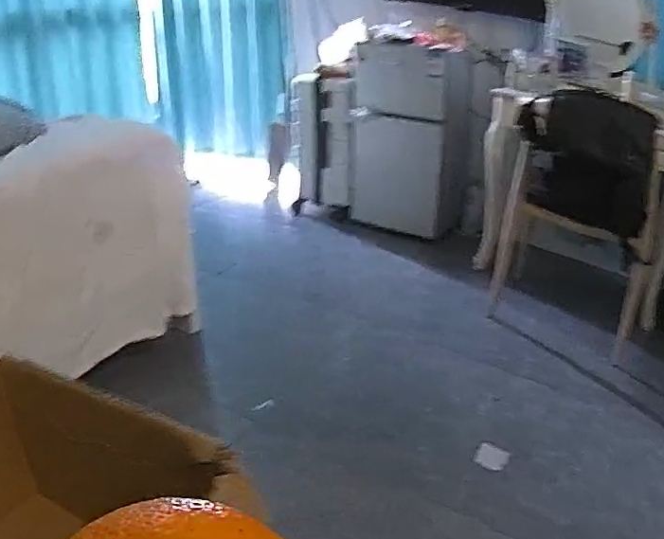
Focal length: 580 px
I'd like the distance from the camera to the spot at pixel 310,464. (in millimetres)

1190 millimetres

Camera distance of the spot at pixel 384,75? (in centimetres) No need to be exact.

231 centimetres

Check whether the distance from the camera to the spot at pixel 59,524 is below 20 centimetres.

no

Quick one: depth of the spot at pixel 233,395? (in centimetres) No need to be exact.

140 centimetres

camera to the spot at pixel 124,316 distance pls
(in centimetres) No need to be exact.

135 centimetres

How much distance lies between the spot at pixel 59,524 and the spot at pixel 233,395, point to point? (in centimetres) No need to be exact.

100 centimetres

